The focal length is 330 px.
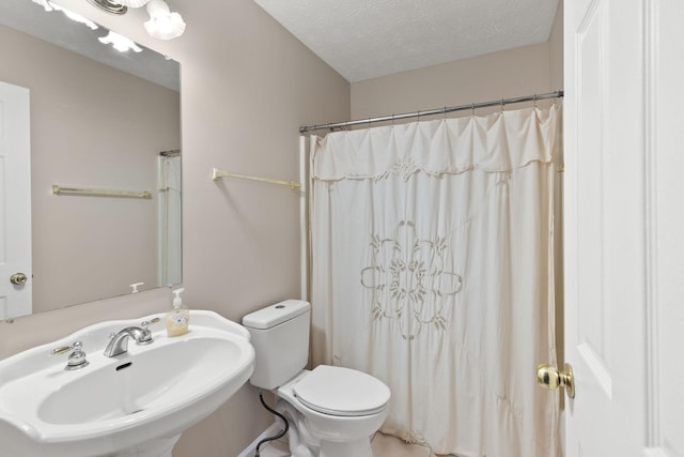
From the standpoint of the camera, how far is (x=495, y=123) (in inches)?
66.5

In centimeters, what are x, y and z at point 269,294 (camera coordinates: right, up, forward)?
(-42, -38, 190)

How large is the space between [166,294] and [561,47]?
2246 millimetres

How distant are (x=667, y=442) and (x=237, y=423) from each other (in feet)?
5.81

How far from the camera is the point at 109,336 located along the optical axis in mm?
1132

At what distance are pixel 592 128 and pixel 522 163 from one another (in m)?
1.11

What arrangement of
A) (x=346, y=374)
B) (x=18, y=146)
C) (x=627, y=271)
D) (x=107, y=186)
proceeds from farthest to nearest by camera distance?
1. (x=346, y=374)
2. (x=107, y=186)
3. (x=18, y=146)
4. (x=627, y=271)

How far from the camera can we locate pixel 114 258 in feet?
3.95

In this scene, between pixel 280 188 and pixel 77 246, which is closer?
pixel 77 246

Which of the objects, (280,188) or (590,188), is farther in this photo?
(280,188)

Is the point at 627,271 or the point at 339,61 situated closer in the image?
the point at 627,271

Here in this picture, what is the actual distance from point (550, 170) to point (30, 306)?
6.91 feet

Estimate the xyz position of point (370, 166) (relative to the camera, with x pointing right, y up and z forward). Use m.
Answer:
(0.17, 0.37, 1.97)

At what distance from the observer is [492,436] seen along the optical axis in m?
1.71

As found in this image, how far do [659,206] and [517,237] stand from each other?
1.36 m

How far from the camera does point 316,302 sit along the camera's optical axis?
2.15 m

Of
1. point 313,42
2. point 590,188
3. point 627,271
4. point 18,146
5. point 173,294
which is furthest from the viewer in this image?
point 313,42

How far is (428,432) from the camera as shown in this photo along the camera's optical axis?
6.04 ft

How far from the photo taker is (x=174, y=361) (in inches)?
46.6

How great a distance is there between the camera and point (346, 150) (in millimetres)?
2039

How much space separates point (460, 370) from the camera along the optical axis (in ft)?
5.84

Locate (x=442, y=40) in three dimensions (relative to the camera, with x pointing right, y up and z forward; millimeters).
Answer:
(659, 1227, 2146)

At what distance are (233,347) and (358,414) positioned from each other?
654 mm
